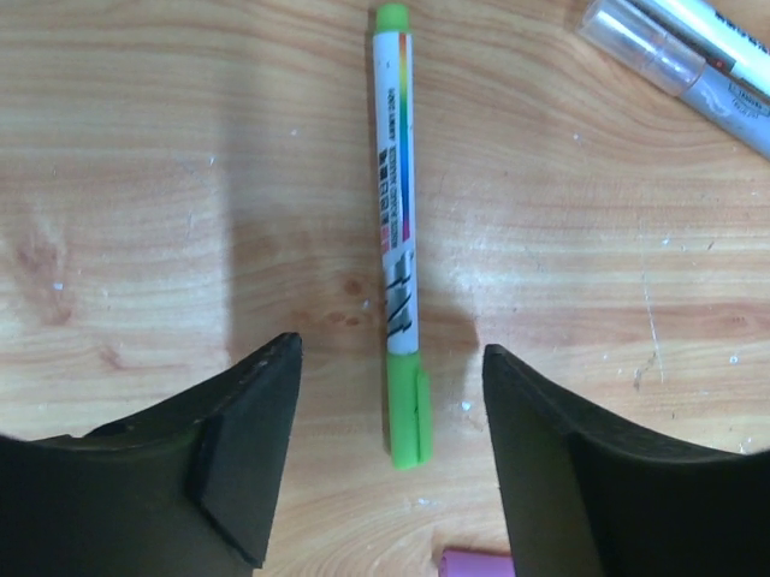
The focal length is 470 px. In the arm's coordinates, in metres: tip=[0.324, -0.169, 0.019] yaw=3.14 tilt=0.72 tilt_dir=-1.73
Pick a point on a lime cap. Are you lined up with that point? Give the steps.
Lime cap: pixel (409, 415)
Going straight down, the gripper lands at: (390, 351)
Error right in the picture ≈ 0.007 m
Error up in the picture ≈ -0.023 m
Picture right, in the arm's axes = (cos(yaw), sin(yaw)) = (cos(3.14), sin(3.14)) = (-1.000, 0.002)
Picture up, in the arm's axes = (-sin(yaw), cos(yaw)) = (-0.002, -1.000)
Move = error right * picture right + error up * picture up = 0.007 * (-1.000, 0.002) + (-0.023) * (-0.002, -1.000) = (-0.007, 0.023) m
Target = tip + move = (0.324, -0.169) + (-0.007, 0.023) = (0.317, -0.146) m
Distance to move = sqrt((-0.007)^2 + 0.023^2) = 0.024 m
Lined up (within 0.02 m)? 0.024 >= 0.02, so no
